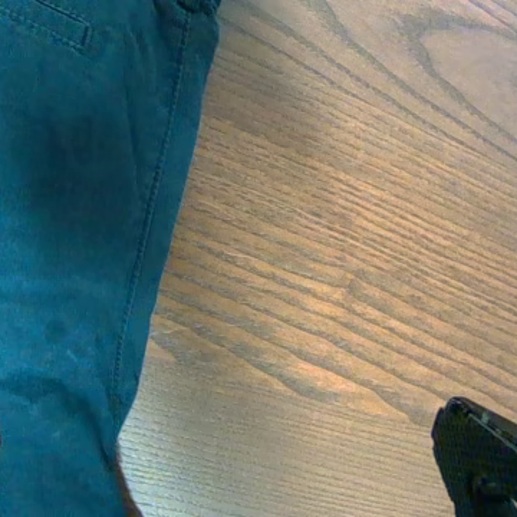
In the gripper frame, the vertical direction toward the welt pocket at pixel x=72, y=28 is up.
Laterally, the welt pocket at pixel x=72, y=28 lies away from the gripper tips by 6 cm to the left.
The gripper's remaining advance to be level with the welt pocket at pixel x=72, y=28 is 16 cm.
